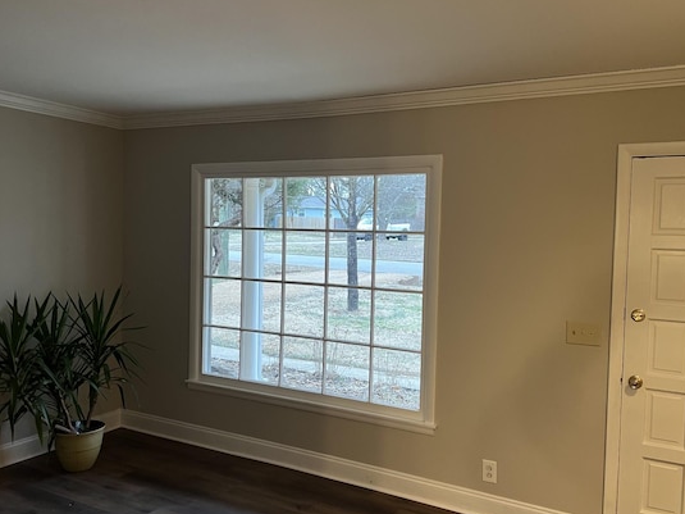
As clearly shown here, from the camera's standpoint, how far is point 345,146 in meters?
3.55

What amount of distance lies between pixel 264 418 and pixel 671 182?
2765 mm

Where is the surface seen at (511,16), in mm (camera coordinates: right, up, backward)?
(603, 859, -2084)

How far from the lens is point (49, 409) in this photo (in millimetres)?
3814

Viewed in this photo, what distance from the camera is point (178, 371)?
4.24m

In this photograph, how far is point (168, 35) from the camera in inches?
93.8

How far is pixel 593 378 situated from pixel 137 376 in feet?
10.4

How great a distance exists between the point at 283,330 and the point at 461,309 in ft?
4.11

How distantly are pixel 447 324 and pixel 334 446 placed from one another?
108cm

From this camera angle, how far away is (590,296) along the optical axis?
2911 mm

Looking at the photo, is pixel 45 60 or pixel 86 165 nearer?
pixel 45 60

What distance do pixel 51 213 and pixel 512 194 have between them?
300 cm

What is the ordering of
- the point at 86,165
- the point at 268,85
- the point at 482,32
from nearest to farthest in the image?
the point at 482,32, the point at 268,85, the point at 86,165

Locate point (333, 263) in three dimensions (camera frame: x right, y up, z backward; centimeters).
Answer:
(-6, -4, -371)

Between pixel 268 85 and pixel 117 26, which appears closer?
pixel 117 26

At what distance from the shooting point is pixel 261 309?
403 centimetres

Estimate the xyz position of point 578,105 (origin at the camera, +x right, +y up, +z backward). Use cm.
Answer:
(118, 75, -292)

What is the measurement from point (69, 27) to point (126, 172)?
2.18m

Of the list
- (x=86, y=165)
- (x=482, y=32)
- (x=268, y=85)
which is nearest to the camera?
(x=482, y=32)

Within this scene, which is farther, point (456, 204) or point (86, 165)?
point (86, 165)

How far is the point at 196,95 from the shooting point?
11.5 feet

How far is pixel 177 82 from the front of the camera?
126 inches

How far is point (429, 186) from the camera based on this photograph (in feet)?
10.8
